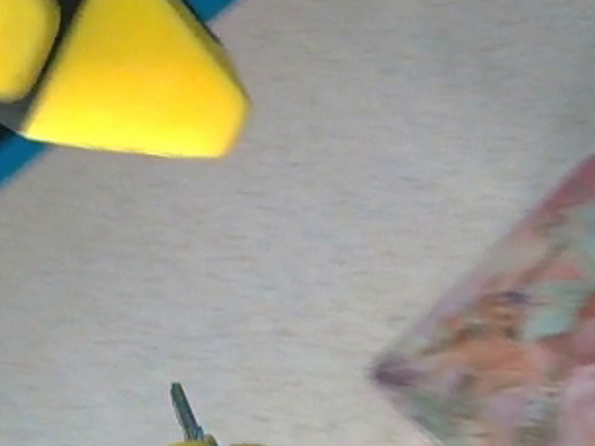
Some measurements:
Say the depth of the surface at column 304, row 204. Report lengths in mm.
Somewhere near 573 millimetres.
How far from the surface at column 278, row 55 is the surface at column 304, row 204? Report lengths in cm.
Straight line: 18.8 centimetres.
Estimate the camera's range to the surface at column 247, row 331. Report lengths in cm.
About 51.7 centimetres from the camera.
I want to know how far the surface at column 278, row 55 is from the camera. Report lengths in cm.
69.8 centimetres from the camera.
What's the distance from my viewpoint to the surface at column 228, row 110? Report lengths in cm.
It's about 18.1 centimetres away.
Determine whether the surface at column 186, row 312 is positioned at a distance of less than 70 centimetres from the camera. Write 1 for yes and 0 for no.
1
